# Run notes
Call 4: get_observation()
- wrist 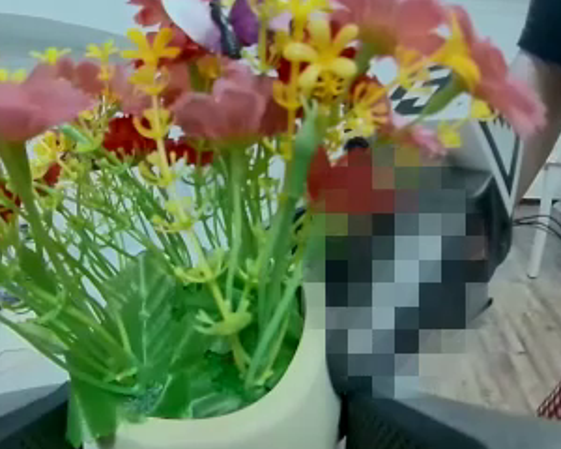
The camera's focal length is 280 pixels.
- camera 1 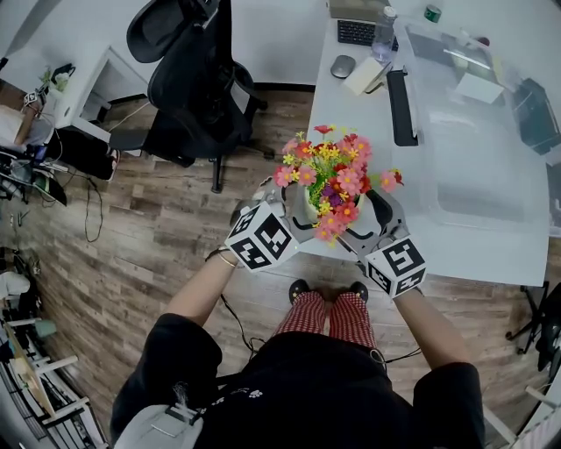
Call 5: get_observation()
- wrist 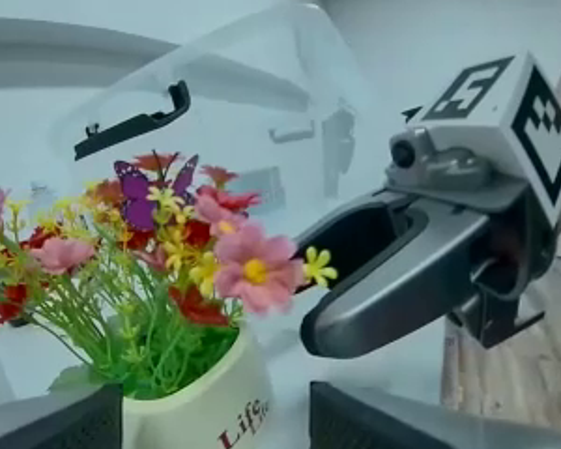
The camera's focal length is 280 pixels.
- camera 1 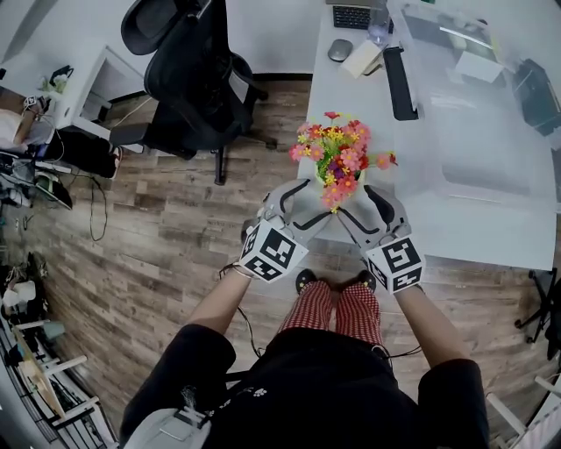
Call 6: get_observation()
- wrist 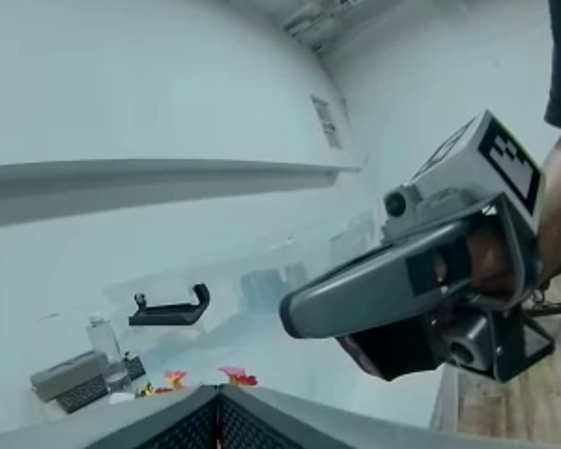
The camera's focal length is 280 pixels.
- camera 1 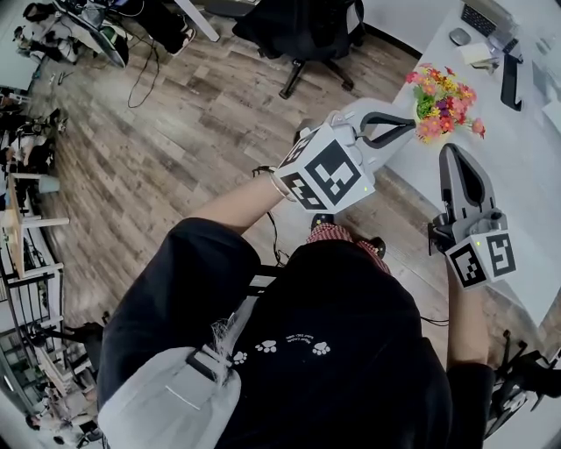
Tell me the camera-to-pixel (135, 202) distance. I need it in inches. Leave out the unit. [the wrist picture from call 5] 4.2
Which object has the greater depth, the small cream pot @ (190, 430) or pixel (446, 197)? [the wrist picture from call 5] pixel (446, 197)
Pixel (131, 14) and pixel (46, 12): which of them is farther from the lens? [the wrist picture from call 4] pixel (131, 14)
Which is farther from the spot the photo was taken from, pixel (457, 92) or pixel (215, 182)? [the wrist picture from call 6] pixel (457, 92)
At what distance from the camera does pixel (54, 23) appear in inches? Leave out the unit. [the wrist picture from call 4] 24.8
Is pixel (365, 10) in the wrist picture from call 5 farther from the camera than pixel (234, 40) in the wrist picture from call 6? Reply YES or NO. YES
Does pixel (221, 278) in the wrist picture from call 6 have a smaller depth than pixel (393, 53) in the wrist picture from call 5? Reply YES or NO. YES
